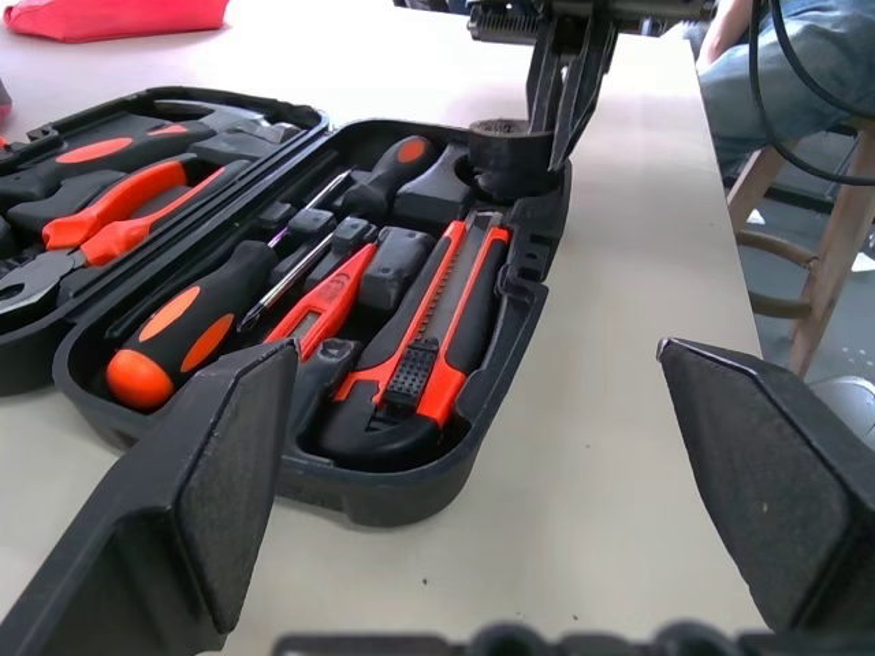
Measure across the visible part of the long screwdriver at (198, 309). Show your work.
Actual size ≈ 2.3 cm
Edge pixels: (182, 292), (226, 337)
Size in pixels = √((226 − 182)² + (337 − 292)²) = 63 px
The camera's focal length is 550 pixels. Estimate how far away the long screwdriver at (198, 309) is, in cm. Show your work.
Distance = focal length × actual size ÷ size in pixels = 550 × 2.3 ÷ 63 = 20.1 cm
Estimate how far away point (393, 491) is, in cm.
13.6
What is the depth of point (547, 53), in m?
0.242
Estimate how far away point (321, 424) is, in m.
0.158
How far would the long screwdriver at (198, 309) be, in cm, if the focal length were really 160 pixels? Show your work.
Distance = focal length × actual size ÷ size in pixels = 160 × 2.3 ÷ 63 = 5.8 cm
